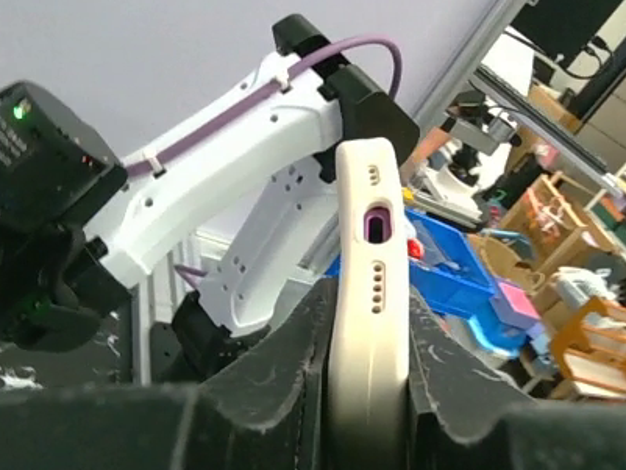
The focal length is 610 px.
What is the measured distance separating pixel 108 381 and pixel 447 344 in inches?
24.21

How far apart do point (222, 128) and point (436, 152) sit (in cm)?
123.8

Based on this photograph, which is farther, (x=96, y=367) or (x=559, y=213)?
(x=559, y=213)

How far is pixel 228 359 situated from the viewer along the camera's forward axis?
59.3 centimetres

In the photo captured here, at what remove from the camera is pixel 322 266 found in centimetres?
95.2

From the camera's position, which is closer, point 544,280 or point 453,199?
point 453,199

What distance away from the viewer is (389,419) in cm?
9.1

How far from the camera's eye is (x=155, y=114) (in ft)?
2.633

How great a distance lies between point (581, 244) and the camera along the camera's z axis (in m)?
3.295

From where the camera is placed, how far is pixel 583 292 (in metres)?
2.578

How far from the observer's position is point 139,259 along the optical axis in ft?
1.273

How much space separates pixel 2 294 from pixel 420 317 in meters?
0.299

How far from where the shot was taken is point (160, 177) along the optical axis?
15.01 inches

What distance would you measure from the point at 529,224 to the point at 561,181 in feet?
2.269

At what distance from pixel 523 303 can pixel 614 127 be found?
7.152 feet

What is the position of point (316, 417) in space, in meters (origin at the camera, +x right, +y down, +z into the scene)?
(0.001, 0.025, 0.083)

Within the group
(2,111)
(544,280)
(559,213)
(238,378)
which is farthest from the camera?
(559,213)

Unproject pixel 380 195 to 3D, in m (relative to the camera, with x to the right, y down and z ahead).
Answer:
(0.013, -0.007, 0.116)

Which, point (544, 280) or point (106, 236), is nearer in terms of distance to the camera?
point (106, 236)

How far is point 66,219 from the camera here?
341 millimetres

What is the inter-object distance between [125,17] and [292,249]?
37.2cm

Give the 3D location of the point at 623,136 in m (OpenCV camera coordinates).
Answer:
(2.129, -0.675, 3.949)

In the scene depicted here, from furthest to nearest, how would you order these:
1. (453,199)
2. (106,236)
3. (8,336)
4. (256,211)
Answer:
(453,199) → (256,211) → (106,236) → (8,336)
